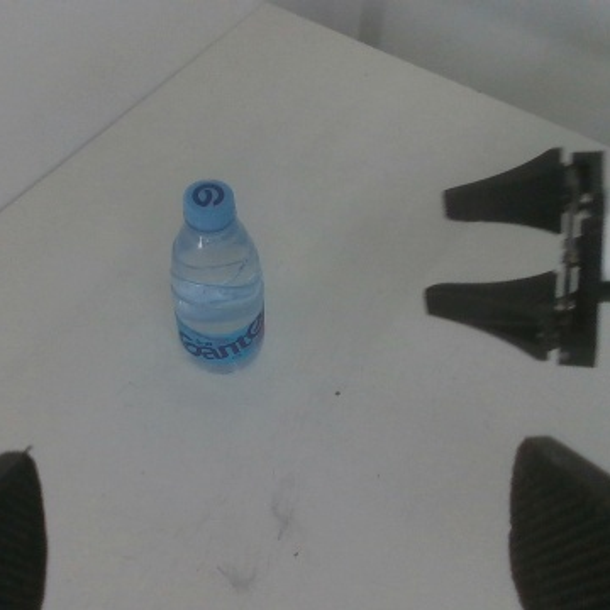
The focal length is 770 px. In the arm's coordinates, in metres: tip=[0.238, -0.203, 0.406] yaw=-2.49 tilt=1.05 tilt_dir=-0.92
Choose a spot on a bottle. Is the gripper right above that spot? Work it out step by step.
Bottle: pixel (216, 278)
Going straight down, the gripper lands: below the image
Offset right in the image: about -0.030 m
Offset up in the image: about 0.264 m
Image right, in the arm's axes = (cos(yaw), sin(yaw)) = (cos(-2.49), sin(-2.49)) = (-0.795, -0.606)
Image up, in the arm's axes = (-sin(yaw), cos(yaw)) = (0.606, -0.795)
Move = offset right * image right + offset up * image up = -0.030 * (-0.795, -0.606) + 0.264 * (0.606, -0.795) = (0.184, -0.192) m
Target = tip + move = (0.238, -0.203) + (0.184, -0.192) = (0.422, -0.395) m
Distance to move = sqrt(0.184^2 + (-0.192)^2) = 0.266 m
Lined up (within 0.02 m)? 0.266 >= 0.02, so no
